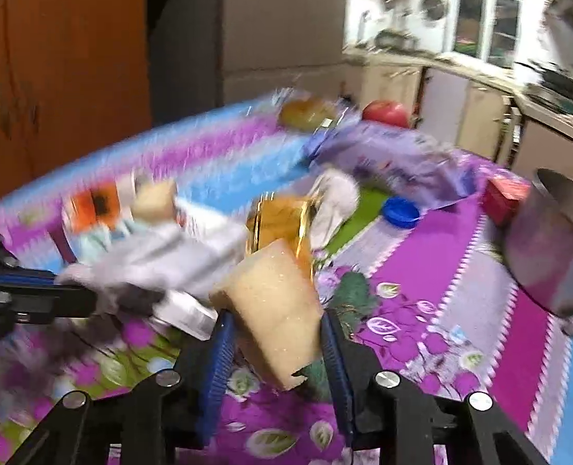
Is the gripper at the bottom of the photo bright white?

No, it is black.

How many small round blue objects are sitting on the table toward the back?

One

Tell me the distance from the camera to the surface at column 25, row 91. Use centimetres. Leave out the unit.

52.8

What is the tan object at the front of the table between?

The tan object is between the two dark gripper fingers.

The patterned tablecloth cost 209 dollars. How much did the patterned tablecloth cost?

209 dollars

